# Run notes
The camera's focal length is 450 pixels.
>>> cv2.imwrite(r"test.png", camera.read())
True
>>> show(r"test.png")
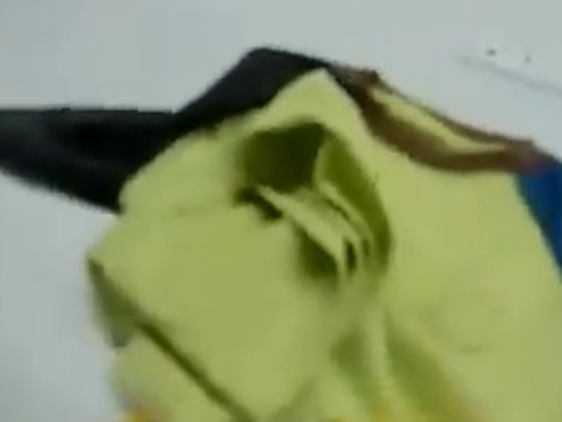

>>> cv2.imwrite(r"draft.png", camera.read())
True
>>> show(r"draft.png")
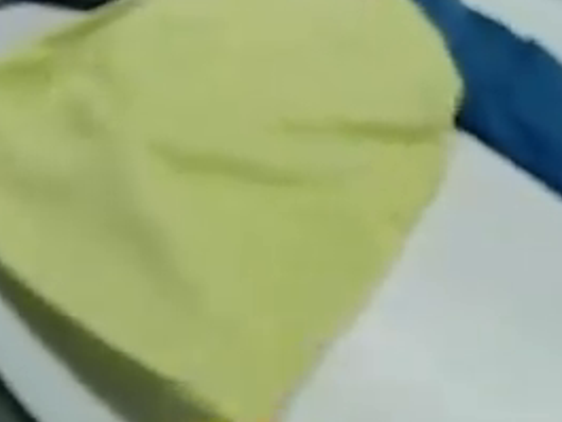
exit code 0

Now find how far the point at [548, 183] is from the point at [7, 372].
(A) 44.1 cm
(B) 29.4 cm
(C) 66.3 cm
(B)
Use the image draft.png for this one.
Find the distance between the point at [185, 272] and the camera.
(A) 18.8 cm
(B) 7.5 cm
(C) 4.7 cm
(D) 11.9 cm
(A)
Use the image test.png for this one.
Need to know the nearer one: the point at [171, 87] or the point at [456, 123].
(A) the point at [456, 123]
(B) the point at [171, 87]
(A)
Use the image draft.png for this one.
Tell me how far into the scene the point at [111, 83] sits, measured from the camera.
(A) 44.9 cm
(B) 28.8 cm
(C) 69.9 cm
(B)
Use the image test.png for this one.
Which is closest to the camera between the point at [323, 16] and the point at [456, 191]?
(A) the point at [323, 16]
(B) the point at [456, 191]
(B)
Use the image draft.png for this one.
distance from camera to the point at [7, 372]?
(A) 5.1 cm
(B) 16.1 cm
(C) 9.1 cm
(B)
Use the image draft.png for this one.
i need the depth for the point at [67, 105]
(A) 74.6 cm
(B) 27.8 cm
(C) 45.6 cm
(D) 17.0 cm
(B)
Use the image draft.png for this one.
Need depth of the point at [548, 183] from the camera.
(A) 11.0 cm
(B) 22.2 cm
(B)
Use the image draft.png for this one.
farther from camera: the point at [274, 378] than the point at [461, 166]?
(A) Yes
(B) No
(B)
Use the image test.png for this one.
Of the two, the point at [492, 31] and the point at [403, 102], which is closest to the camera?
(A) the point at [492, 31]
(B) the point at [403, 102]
(B)
